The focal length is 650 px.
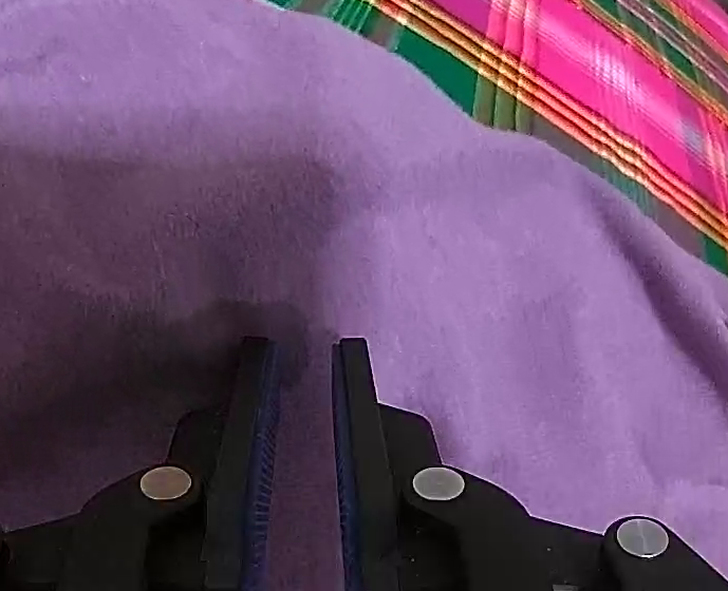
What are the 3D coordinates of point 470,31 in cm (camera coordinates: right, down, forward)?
(4.8, -11.2, 26.2)

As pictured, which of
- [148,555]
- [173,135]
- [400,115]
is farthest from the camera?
[400,115]

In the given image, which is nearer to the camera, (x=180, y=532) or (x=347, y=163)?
(x=180, y=532)

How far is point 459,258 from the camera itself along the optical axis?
0.515 ft

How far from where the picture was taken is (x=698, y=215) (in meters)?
0.289

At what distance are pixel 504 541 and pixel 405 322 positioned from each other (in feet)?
0.245

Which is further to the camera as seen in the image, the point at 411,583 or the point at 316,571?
the point at 316,571

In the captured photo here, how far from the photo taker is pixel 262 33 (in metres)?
0.149

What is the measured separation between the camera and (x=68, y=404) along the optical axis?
0.341ft

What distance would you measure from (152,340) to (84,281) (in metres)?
0.016

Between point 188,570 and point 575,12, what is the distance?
355mm

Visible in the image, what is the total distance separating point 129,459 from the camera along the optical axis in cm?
10.9

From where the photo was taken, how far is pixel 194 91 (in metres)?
0.131

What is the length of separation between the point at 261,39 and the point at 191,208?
2.10 inches

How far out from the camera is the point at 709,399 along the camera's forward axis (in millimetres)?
178

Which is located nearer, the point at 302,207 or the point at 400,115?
the point at 302,207

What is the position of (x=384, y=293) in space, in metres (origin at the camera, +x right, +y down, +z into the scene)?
(0.004, 0.000, 0.140)

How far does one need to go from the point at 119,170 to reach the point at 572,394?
11.7cm

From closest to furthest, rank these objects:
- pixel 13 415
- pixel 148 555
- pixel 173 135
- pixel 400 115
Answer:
1. pixel 148 555
2. pixel 13 415
3. pixel 173 135
4. pixel 400 115

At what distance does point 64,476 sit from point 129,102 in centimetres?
7.5

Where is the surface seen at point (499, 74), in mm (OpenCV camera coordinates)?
(57, -90, 256)

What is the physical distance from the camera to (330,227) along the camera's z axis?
0.136 m

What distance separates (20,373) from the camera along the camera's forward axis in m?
0.098
